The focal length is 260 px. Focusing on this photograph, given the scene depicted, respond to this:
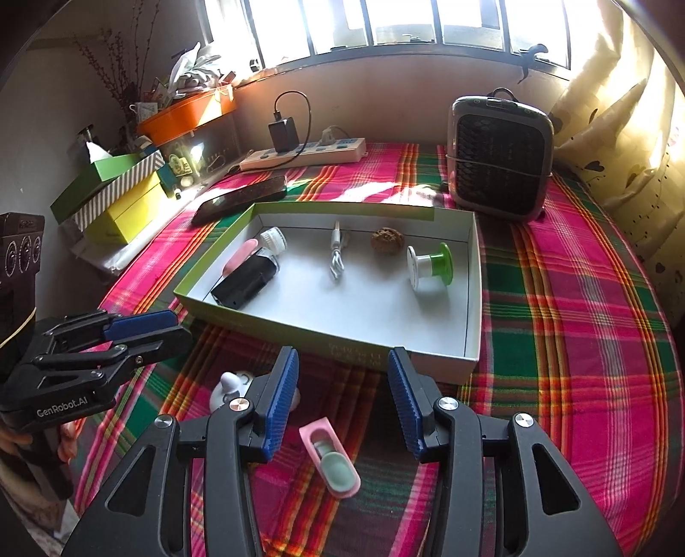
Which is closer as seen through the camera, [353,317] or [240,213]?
[353,317]

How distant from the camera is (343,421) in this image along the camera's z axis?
14.7cm

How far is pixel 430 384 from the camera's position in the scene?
8.9cm

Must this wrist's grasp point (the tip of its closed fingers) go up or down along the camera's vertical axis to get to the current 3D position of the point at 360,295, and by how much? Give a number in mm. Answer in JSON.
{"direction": "up", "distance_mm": 30}

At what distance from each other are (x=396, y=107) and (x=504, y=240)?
39.2 cm

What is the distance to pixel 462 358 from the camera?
12.4cm

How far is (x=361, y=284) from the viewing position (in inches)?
8.66

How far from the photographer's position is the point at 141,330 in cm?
14.7

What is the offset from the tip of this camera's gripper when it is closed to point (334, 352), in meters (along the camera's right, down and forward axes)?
(-0.005, 0.005, 0.035)

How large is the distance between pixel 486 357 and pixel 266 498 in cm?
16.9

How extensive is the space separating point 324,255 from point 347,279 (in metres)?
0.04

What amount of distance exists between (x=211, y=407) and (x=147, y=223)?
1.628 ft

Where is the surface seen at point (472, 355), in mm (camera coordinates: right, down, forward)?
(75, 38, 133)

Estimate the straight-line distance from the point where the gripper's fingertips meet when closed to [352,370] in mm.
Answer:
46

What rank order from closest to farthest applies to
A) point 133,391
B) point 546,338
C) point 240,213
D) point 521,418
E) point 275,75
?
point 521,418 → point 546,338 → point 133,391 → point 240,213 → point 275,75

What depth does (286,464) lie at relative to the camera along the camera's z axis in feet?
0.43

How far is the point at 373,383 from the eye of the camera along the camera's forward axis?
0.16m

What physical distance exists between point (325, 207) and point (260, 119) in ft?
1.65

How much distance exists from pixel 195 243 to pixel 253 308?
0.616 feet

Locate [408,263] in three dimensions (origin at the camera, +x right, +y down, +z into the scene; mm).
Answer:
(54, -19, 206)

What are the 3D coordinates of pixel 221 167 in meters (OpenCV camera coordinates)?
(-0.309, -0.310, 0.581)

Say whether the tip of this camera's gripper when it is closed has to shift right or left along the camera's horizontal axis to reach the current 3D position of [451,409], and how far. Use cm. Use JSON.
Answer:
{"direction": "right", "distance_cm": 3.5}

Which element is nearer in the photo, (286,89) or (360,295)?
(360,295)

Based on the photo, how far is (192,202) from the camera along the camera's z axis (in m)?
0.45

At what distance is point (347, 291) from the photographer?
0.22 m

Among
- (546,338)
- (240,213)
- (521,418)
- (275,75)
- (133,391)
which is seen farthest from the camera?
(275,75)

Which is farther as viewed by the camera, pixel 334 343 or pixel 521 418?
pixel 334 343
